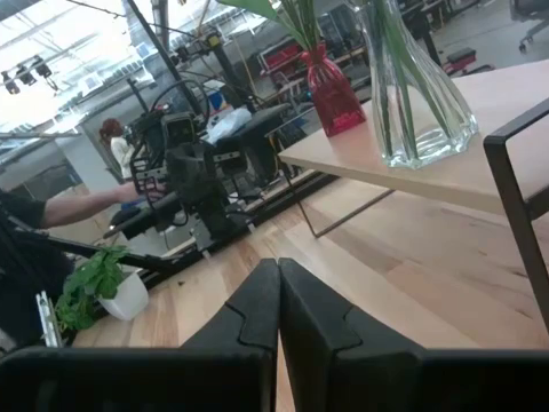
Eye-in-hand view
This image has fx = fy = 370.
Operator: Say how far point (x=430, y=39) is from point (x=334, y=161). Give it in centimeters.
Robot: 493.7 cm.
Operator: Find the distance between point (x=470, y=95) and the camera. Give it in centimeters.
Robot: 35.4 cm.
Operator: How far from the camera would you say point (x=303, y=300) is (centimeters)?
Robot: 7.6 cm.
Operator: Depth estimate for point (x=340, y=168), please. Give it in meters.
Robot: 0.353 m.
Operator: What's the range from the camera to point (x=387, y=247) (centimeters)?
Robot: 47.4 cm.
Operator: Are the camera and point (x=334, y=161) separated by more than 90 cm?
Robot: No.
